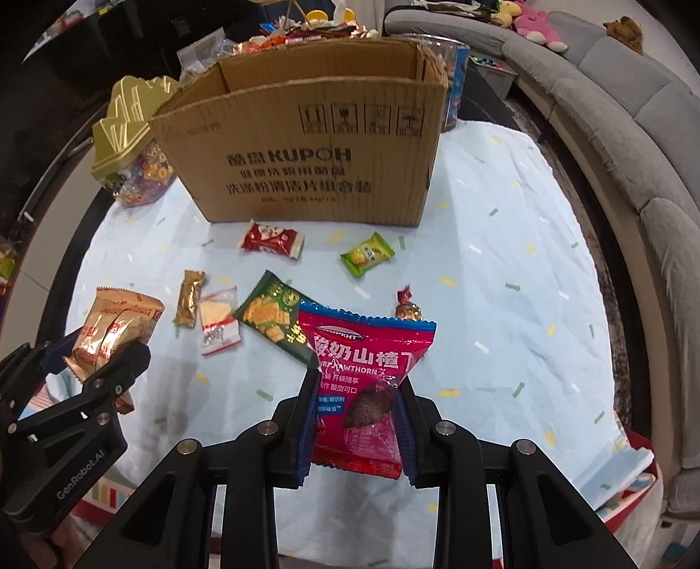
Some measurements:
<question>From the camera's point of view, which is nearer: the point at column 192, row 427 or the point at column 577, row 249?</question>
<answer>point at column 192, row 427</answer>
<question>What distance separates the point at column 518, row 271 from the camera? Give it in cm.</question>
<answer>23.3</answer>
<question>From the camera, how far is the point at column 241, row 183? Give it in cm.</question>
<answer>22.3</answer>
